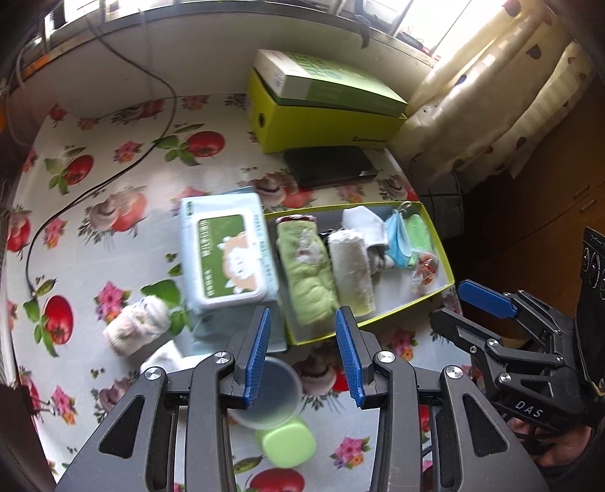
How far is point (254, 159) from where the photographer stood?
343 mm

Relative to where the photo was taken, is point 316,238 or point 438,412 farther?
point 316,238

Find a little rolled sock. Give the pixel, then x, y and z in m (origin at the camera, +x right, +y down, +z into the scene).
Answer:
[138,329], at (-0.159, 0.074, 0.179)

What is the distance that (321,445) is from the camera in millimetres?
214

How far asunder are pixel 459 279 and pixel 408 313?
2.449 ft

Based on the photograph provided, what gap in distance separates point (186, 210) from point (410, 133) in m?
0.458

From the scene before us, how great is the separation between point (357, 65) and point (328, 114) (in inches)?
8.35

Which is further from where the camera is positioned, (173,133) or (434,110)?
(434,110)

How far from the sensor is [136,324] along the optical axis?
0.179m

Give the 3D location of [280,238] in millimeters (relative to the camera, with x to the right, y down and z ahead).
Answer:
(-20, -15, 233)

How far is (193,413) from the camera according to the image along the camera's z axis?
5.1 centimetres

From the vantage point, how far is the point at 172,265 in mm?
249

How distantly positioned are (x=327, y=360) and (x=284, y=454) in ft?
0.421

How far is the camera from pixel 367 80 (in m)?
0.321

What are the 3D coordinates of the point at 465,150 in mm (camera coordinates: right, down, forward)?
(382, -240, 402)

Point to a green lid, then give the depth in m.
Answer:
[289,443], 0.161 m

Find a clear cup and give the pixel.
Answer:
[272,394]

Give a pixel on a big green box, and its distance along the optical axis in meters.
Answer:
(325, 114), 0.308 meters

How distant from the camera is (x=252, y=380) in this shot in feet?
0.243

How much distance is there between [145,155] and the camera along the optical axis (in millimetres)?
290

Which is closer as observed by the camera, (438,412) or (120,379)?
(438,412)
